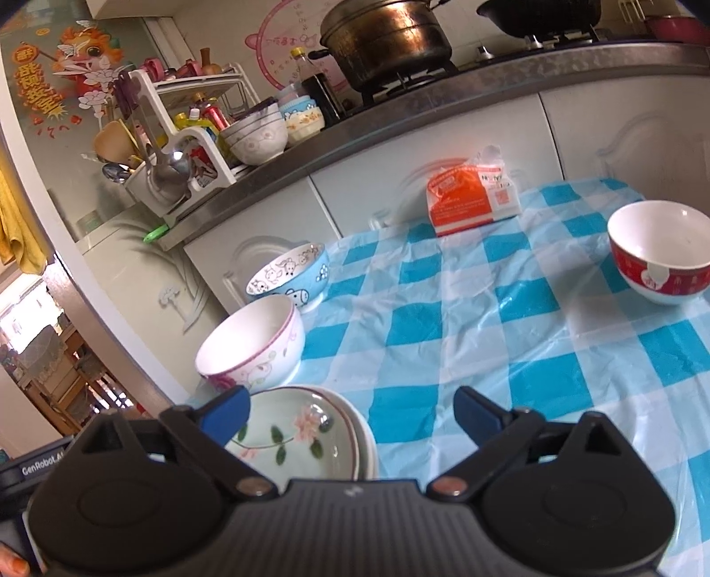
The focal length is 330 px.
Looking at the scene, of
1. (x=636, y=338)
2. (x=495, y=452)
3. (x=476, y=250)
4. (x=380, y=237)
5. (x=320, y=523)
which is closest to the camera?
(x=320, y=523)

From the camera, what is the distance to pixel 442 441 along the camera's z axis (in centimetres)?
19.2

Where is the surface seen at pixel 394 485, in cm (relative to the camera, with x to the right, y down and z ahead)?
(0.8, 3.3, 5.6)

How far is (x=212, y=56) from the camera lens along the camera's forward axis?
79.4cm

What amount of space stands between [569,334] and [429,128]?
1.149 ft

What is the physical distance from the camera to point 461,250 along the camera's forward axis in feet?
1.203

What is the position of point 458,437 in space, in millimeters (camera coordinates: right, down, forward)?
(65, 79, 189)

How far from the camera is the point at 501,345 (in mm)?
232

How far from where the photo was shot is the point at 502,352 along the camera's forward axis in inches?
8.90

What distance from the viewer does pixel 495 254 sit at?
1.084ft

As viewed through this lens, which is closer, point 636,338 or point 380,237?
point 636,338

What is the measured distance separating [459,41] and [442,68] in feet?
0.896

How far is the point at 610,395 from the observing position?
0.153 m

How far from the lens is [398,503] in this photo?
5.1 centimetres

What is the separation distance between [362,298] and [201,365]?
19.2cm

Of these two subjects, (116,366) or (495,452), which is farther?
(116,366)

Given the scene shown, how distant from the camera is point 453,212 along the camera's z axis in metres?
0.398

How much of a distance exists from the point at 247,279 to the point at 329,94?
1.477ft

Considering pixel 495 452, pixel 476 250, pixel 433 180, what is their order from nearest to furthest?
1. pixel 495 452
2. pixel 476 250
3. pixel 433 180

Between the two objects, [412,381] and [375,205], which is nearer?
[412,381]

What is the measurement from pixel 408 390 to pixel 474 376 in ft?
0.165

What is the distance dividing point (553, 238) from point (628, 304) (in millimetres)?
136

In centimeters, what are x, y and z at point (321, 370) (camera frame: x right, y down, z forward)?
(-3.1, 5.6, 30.9)
